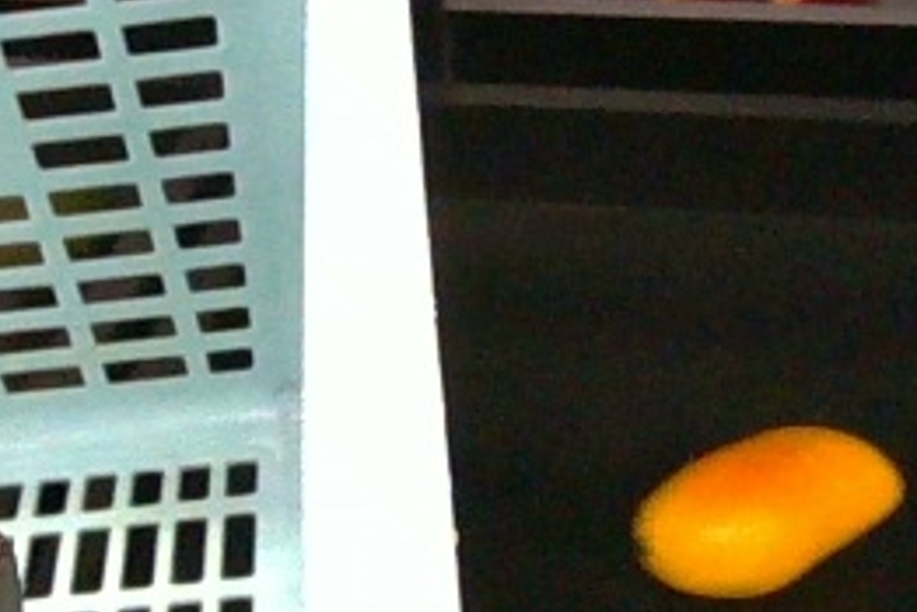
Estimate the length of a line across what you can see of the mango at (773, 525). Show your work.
Real size ≈ 6.0 cm
Edge pixels: (731, 441), (800, 578)
Size in the image = √((800 − 731)² + (578 − 441)²) = 153 px
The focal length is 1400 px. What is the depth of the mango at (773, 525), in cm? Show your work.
Depth = focal length × real size / size in the image = 1400 × 6.0 / 153 = 54.9 cm
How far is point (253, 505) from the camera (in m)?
0.39
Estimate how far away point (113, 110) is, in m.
0.34
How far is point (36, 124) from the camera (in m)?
0.34
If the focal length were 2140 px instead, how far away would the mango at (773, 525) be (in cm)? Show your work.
Depth = focal length × real size / size in the image = 2140 × 6.0 / 153 = 83.9 cm
